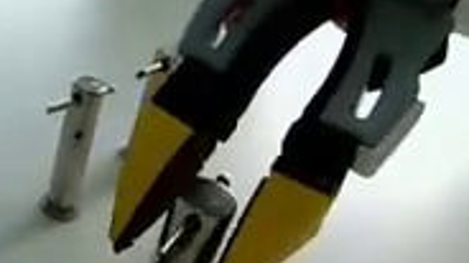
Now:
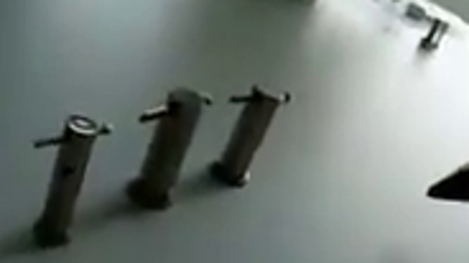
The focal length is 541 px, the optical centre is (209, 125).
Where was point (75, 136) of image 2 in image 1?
[85, 97]
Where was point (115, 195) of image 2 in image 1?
[109, 162]
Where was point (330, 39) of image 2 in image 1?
out of view
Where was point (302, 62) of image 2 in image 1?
hidden
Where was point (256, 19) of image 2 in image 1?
out of view
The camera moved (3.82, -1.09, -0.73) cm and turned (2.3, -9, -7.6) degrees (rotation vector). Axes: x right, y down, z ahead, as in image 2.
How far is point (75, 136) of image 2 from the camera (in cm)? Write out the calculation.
Same point in image 1: (85, 97)
Lens distortion: small
Corrected for the turn = (85, 97) rotated by (-2.3, 9, 7.6) degrees = (175, 109)
Disparity in x = 175 - 75 = 100 px
Pixels from centre = 175 - 209 = -34 px
Depth = (focal length * move right - pixels from centre * move ahead) / disparity = (541 * 3.82 - (-34) * (-0.73)) / 100 = (2066.62 - 24.82) / 100 = 2041.8 / 100 = 20.4 cm
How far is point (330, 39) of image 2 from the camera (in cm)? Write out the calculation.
Same point in image 1: out of view, so can't triangulate
Depth by eye: about 75.7 cm
